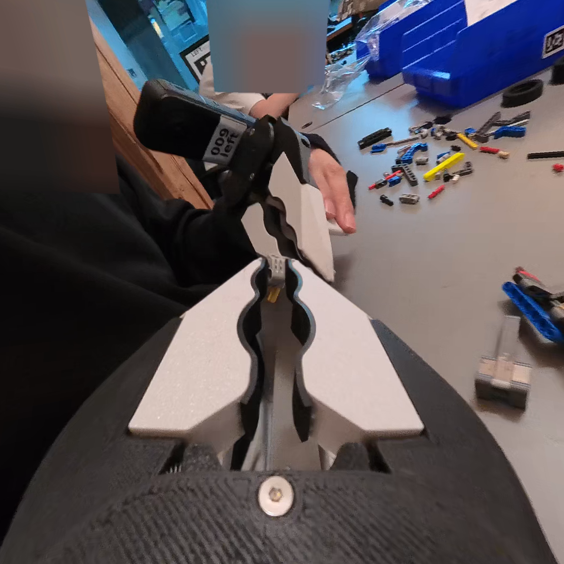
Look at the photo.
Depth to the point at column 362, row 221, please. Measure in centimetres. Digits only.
38.1
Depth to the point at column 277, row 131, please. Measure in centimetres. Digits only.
22.3
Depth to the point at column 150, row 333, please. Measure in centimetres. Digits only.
26.9
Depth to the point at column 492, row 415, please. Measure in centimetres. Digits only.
17.6
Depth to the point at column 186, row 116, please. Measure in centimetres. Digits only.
21.3
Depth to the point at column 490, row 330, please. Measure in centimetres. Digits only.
21.2
